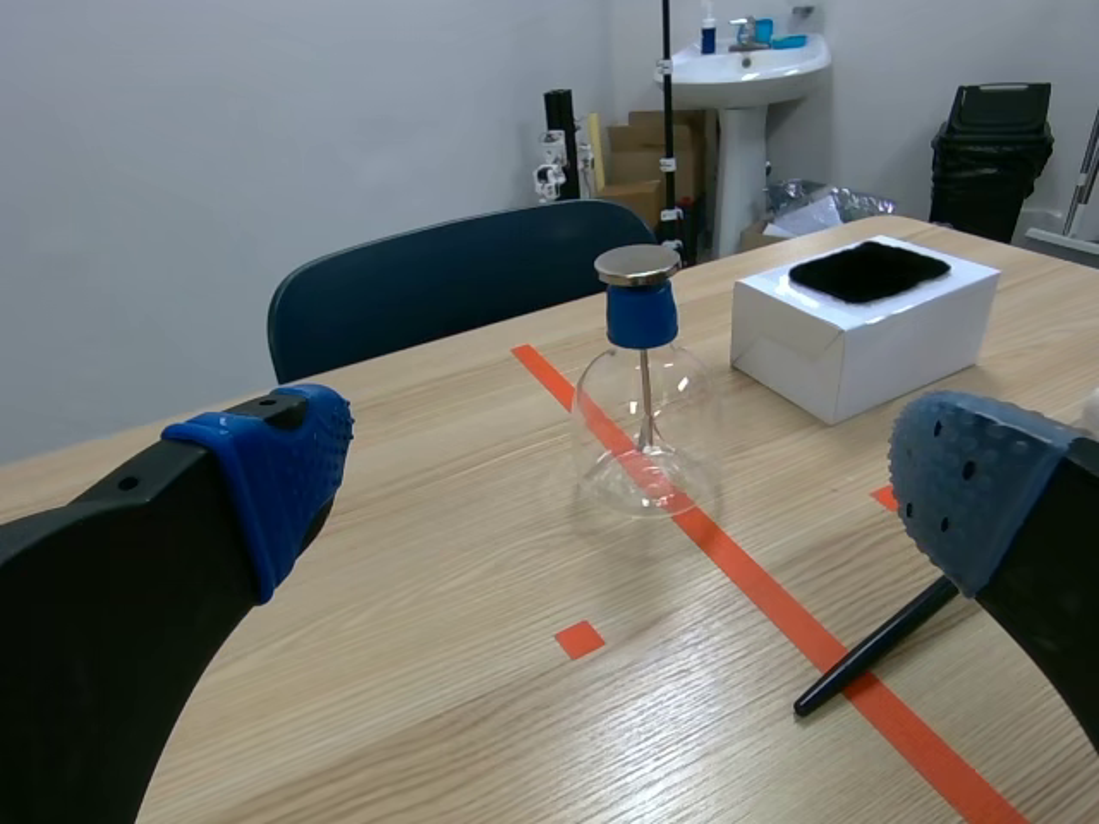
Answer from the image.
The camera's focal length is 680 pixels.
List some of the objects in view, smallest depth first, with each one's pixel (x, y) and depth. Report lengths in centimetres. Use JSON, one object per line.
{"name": "black pen", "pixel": [940, 593], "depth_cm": 33.6}
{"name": "glass bottle", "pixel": [644, 416], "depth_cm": 38.4}
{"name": "white box", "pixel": [831, 357], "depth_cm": 45.7}
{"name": "dark blue chair", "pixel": [382, 297], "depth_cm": 67.2}
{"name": "black pole", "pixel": [560, 115], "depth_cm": 184.4}
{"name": "black trash bin", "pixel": [996, 141], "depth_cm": 202.9}
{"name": "white pedestal sink", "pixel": [740, 86], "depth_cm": 208.5}
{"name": "black pole", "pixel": [670, 222], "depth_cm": 216.8}
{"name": "silver faucet", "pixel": [746, 35], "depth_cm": 225.6}
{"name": "blue soap bottle", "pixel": [708, 33], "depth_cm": 229.6}
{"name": "cardboard box", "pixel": [644, 199], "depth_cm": 233.3}
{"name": "cardboard box", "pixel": [752, 237], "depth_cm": 234.4}
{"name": "cardboard box", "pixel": [696, 121], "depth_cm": 240.2}
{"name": "cardboard box", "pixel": [636, 155], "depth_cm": 246.1}

